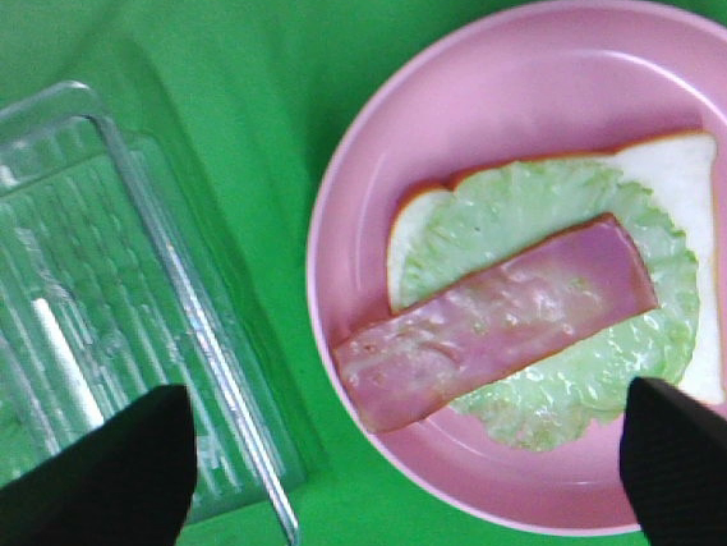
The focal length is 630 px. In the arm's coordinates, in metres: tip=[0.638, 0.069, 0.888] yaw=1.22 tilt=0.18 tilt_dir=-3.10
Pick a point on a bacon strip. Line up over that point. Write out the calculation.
Bacon strip: at (515, 312)
Where the gripper would land: (422, 274)
Gap right in the image ≈ 0.036 m
Gap up in the image ≈ -0.011 m
Image right, in the arm's axes = (cos(yaw), sin(yaw)) = (cos(1.22), sin(1.22)) = (0.344, 0.939)
Image up, in the arm's axes = (-sin(yaw), cos(yaw)) = (-0.939, 0.344)
Move = gap right * image right + gap up * image up = 0.036 * (0.344, 0.939) + (-0.011) * (-0.939, 0.344) = (0.023, 0.030) m
Target = tip + move = (0.638, 0.069) + (0.023, 0.030) = (0.661, 0.099) m
Length of the move = sqrt(0.023^2 + 0.030^2) = 0.038 m
Lined up already (within 0.02 m)? 0.038 >= 0.02, so no
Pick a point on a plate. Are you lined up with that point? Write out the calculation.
Plate: at (569, 73)
Where the gripper would land: (422, 274)
Gap right in the image ≈ 0.054 m
Gap up in the image ≈ 0.079 m
Image right, in the arm's axes = (cos(yaw), sin(yaw)) = (cos(1.22), sin(1.22)) = (0.344, 0.939)
Image up, in the arm's axes = (-sin(yaw), cos(yaw)) = (-0.939, 0.344)
Move = gap right * image right + gap up * image up = 0.054 * (0.344, 0.939) + 0.079 * (-0.939, 0.344) = (-0.056, 0.078) m
Target = tip + move = (0.638, 0.069) + (-0.056, 0.078) = (0.582, 0.147) m
Length of the move = sqrt((-0.056)^2 + 0.078^2) = 0.096 m
Lined up (within 0.02 m)? 0.096 >= 0.02, so no
